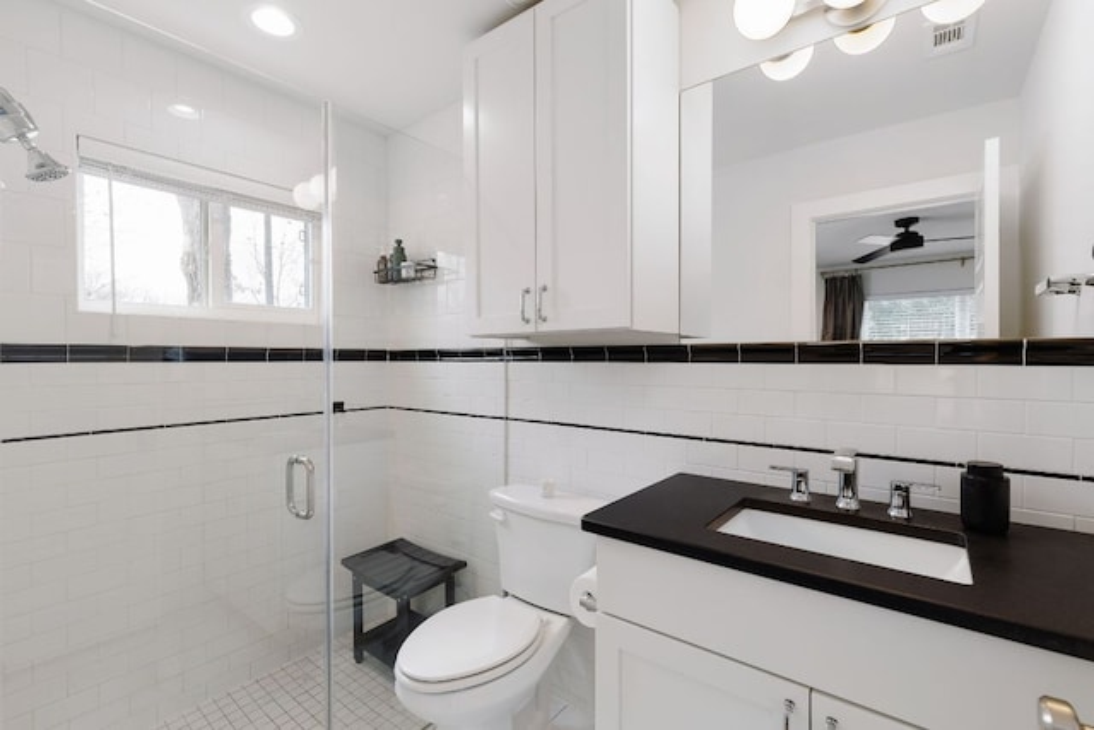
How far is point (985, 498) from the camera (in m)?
1.029
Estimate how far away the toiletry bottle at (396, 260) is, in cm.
207.2
